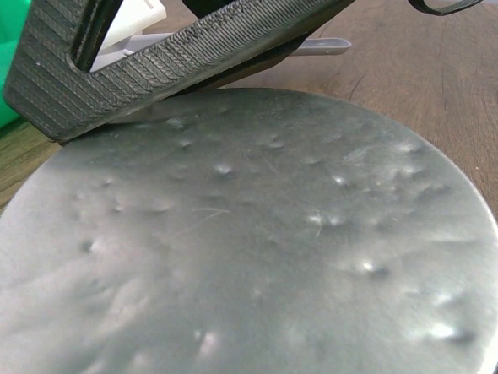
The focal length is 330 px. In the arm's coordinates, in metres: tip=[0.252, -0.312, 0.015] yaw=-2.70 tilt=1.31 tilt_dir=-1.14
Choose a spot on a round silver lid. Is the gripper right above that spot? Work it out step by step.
Round silver lid: pixel (262, 235)
Where the gripper would land: (246, 304)
Offset right in the picture ≈ 0.003 m
Offset up in the picture ≈ -0.012 m (measured in the arm's xy plane; from this camera angle, the point appears above the landing spot)
Picture right, in the arm's axes = (cos(yaw), sin(yaw)) = (cos(-2.70), sin(-2.70)) = (-0.904, -0.427)
Picture up, in the arm's axes = (-sin(yaw), cos(yaw)) = (0.427, -0.904)
Move = offset right × picture right + offset up × picture up = 0.003 × (-0.904, -0.427) + (-0.012) × (0.427, -0.904) = (-0.008, 0.010) m
Target = tip + move = (0.252, -0.312) + (-0.008, 0.010) = (0.244, -0.302) m
Length of the move = √((-0.008)² + 0.010²) = 0.013 m
Lined up (within 0.02 m)? 0.013 < 0.02, so yes
